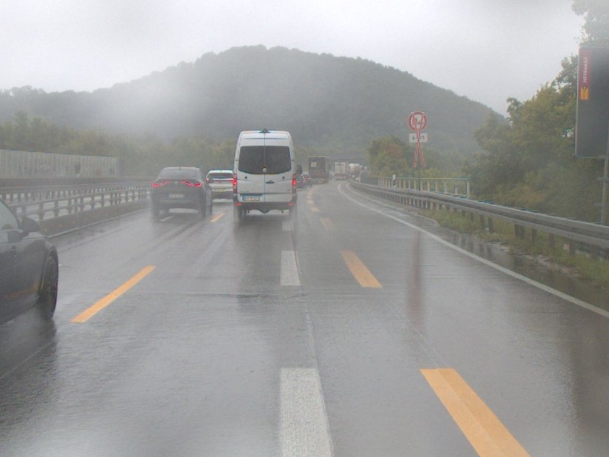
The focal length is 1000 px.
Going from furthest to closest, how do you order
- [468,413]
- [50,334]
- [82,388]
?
[50,334] → [82,388] → [468,413]

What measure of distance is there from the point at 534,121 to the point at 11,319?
4054cm

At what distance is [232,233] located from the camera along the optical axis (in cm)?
2976

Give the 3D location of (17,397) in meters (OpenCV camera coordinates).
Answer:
(-1.92, 1.07, 6.74)

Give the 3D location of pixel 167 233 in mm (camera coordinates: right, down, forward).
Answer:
(-4395, 146, 32160)

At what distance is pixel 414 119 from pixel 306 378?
31.1 meters

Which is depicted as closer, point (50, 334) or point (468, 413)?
point (468, 413)

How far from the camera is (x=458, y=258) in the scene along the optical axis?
125 ft

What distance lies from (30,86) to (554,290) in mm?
27456

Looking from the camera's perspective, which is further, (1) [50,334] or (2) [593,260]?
(2) [593,260]

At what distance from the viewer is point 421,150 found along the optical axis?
38.1 m

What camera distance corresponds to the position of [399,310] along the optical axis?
38370 mm

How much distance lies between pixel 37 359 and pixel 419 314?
102 feet

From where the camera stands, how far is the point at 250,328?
29761 mm

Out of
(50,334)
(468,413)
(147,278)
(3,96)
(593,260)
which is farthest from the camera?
(3,96)

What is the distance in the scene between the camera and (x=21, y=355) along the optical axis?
8346mm

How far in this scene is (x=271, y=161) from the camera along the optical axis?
2965cm

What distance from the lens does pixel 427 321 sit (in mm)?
38307

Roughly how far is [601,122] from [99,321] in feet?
39.2

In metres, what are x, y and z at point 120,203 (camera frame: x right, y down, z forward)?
(-5.96, -0.79, 32.34)

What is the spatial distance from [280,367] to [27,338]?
7.96ft

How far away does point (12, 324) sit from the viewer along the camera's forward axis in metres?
8.92

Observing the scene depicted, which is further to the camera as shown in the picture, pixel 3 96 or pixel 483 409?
pixel 3 96
